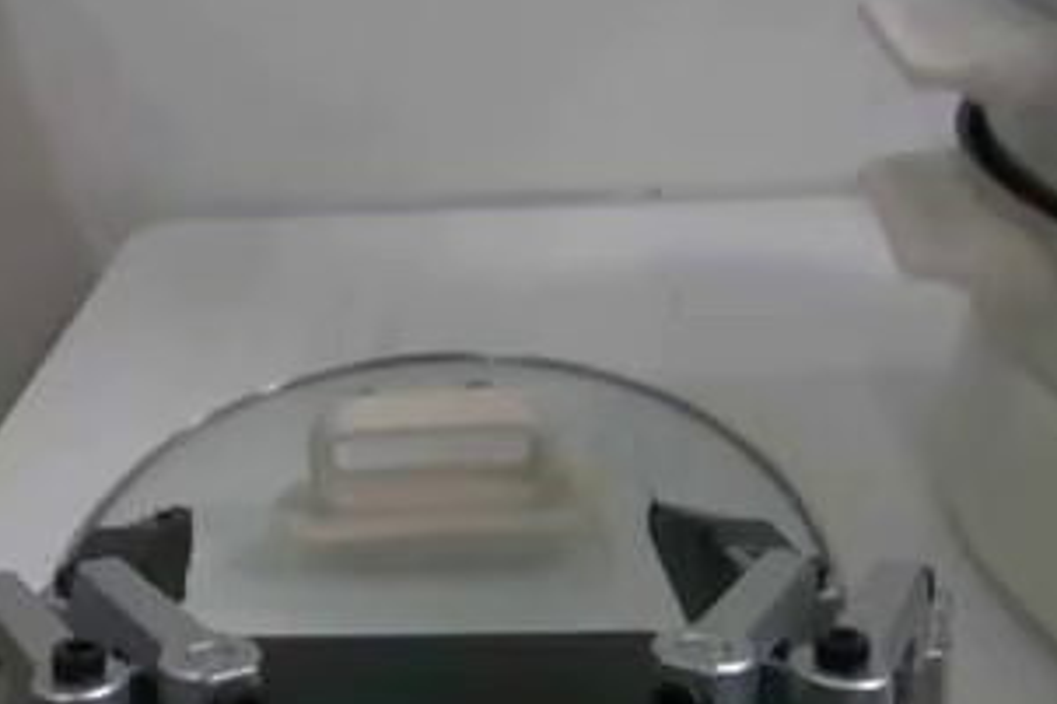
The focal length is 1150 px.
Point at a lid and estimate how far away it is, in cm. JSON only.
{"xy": [418, 492], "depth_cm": 41.0}
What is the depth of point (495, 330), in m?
0.58
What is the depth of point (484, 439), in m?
0.41
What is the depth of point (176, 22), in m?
0.71
